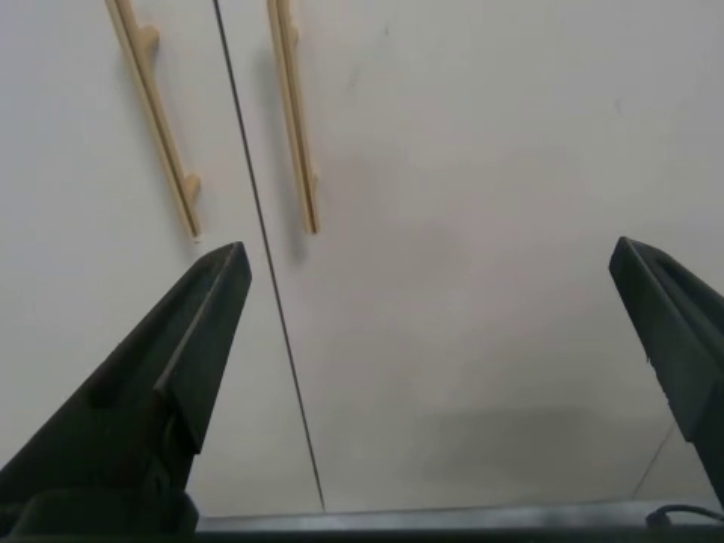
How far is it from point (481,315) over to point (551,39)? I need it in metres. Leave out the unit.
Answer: 0.22
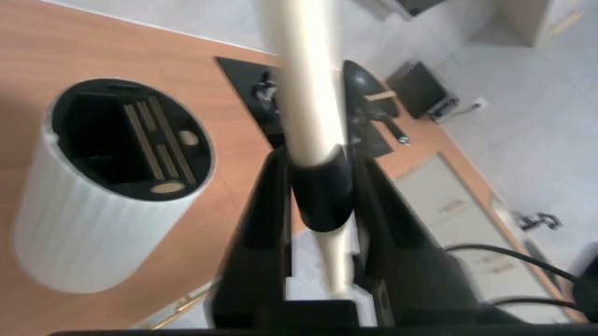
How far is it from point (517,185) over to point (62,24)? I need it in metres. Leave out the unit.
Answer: 2.16
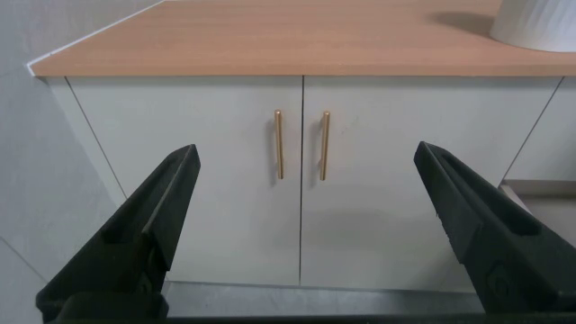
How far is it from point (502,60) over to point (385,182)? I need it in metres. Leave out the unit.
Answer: 0.28
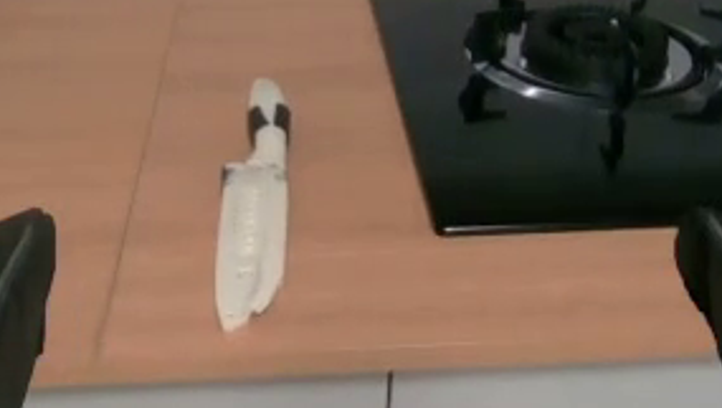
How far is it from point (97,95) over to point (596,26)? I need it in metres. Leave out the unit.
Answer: 0.41
